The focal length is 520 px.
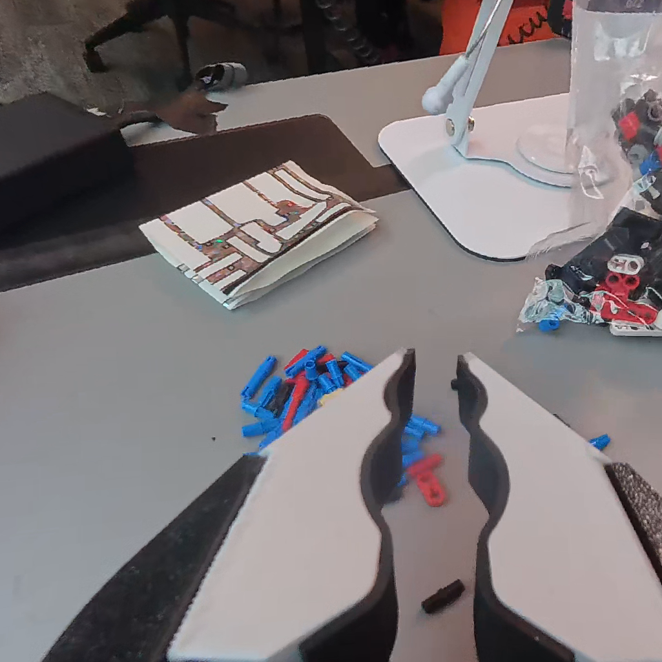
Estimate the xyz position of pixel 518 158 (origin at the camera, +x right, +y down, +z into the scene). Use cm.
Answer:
(13.2, -11.7, 36.3)

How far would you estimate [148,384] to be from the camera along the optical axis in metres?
0.256

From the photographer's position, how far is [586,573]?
6.4 cm

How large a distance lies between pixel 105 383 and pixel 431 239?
188mm

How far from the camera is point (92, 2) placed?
2758mm

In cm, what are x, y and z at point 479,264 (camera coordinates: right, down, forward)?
(8.8, -3.7, 29.9)

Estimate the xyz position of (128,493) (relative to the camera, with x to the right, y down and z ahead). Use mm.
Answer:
(-76, 65, 217)

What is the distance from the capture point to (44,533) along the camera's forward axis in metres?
0.208

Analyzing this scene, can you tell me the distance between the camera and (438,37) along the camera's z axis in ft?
7.549

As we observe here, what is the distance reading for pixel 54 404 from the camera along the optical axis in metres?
0.252

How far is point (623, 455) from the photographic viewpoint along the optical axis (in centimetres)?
20.2

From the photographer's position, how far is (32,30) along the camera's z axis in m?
2.526

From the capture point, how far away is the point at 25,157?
345mm
